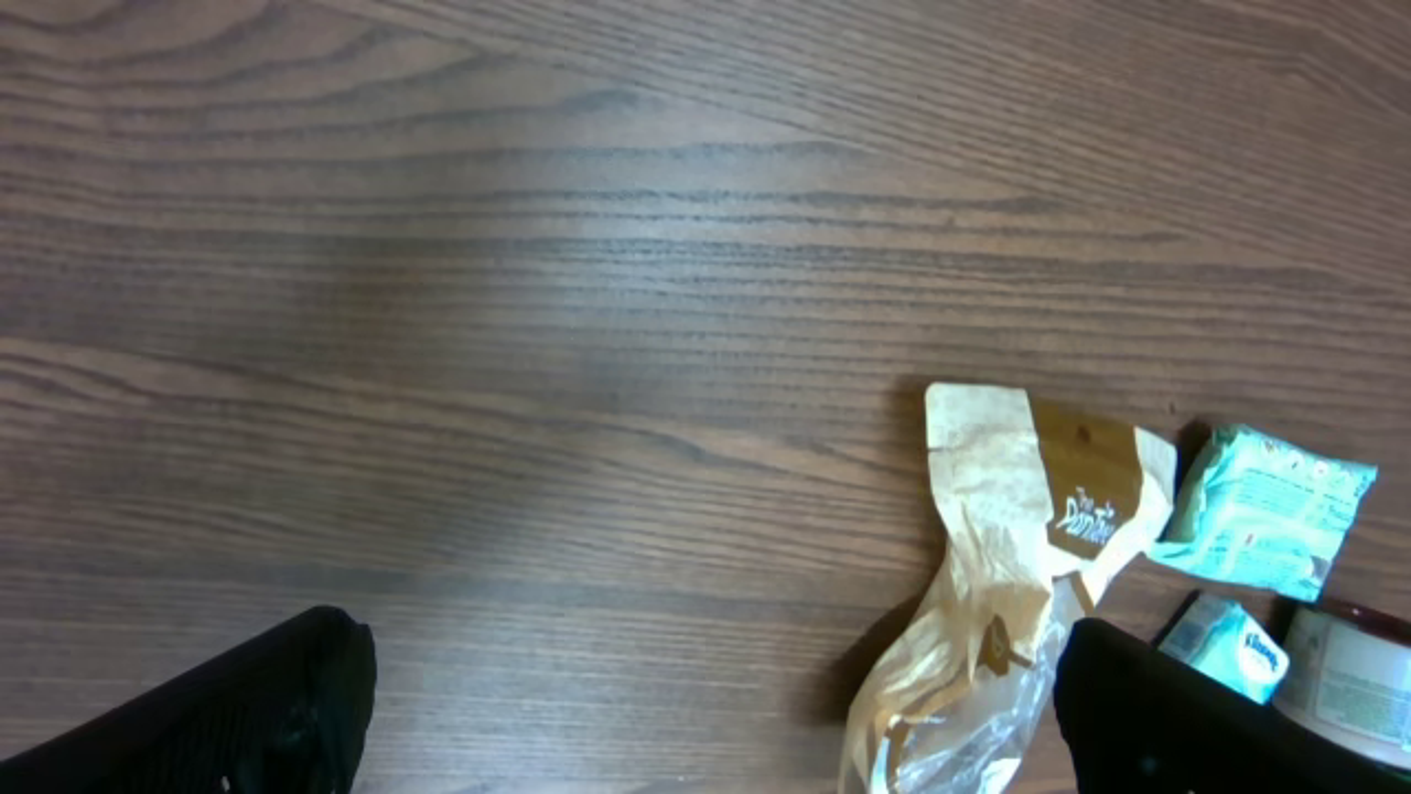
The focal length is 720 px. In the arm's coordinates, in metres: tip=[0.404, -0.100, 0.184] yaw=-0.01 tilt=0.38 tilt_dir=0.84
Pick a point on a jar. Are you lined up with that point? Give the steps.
Jar: pixel (1356, 671)
Going straight down, the gripper lands at: (578, 403)
Gap right in the image ≈ 0.367 m
Gap up in the image ≈ -0.137 m
Image right, in the arm's axes = (cos(yaw), sin(yaw)) = (cos(-0.01), sin(-0.01)) = (1.000, -0.010)
Image up, in the arm's axes = (-sin(yaw), cos(yaw)) = (0.010, 1.000)
Move = gap right × image right + gap up × image up = 0.367 × (1.000, -0.010) + (-0.137) × (0.010, 1.000) = (0.366, -0.141) m
New position = tip + move = (0.404, -0.100) + (0.366, -0.141) = (0.770, -0.241) m
Distance to move = √(0.366² + (-0.141)²) = 0.392 m
Lined up (within 0.02 m)? 0.392 ≥ 0.02, so no
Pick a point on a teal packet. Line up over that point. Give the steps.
Teal packet: pixel (1268, 506)
Going straight down, the gripper lands at: (578, 403)
Gap right in the image ≈ 0.322 m
Gap up in the image ≈ -0.057 m
Image right, in the arm's axes = (cos(yaw), sin(yaw)) = (cos(-0.01), sin(-0.01)) = (1.000, -0.010)
Image up, in the arm's axes = (-sin(yaw), cos(yaw)) = (0.010, 1.000)
Move = gap right × image right + gap up × image up = 0.322 × (1.000, -0.010) + (-0.057) × (0.010, 1.000) = (0.321, -0.060) m
New position = tip + move = (0.404, -0.100) + (0.321, -0.060) = (0.725, -0.160) m
Distance to move = √(0.321² + (-0.060)²) = 0.327 m
Lined up before the move (within 0.02 m)? 0.327 ≥ 0.02, so no
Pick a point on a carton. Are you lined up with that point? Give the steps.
Carton: pixel (1224, 642)
Going straight down, the gripper lands at: (578, 403)
Gap right in the image ≈ 0.310 m
Gap up in the image ≈ -0.127 m
Image right, in the arm's axes = (cos(yaw), sin(yaw)) = (cos(-0.01), sin(-0.01)) = (1.000, -0.010)
Image up, in the arm's axes = (-sin(yaw), cos(yaw)) = (0.010, 1.000)
Move = gap right × image right + gap up × image up = 0.310 × (1.000, -0.010) + (-0.127) × (0.010, 1.000) = (0.309, -0.130) m
New position = tip + move = (0.404, -0.100) + (0.309, -0.130) = (0.713, -0.230) m
Distance to move = √(0.309² + (-0.130)²) = 0.335 m
Lined up (within 0.02 m)? 0.335 ≥ 0.02, so no
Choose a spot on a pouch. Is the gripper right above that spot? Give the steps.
Pouch: pixel (1026, 530)
Going straight down, the gripper lands at: (578, 403)
Gap right in the image ≈ 0.164 m
Gap up in the image ≈ -0.046 m
Image right, in the arm's axes = (cos(yaw), sin(yaw)) = (cos(-0.01), sin(-0.01)) = (1.000, -0.010)
Image up, in the arm's axes = (-sin(yaw), cos(yaw)) = (0.010, 1.000)
Move = gap right × image right + gap up × image up = 0.164 × (1.000, -0.010) + (-0.046) × (0.010, 1.000) = (0.164, -0.048) m
New position = tip + move = (0.404, -0.100) + (0.164, -0.048) = (0.568, -0.148) m
Distance to move = √(0.164² + (-0.048)²) = 0.171 m
Lined up (within 0.02 m)? 0.171 ≥ 0.02, so no
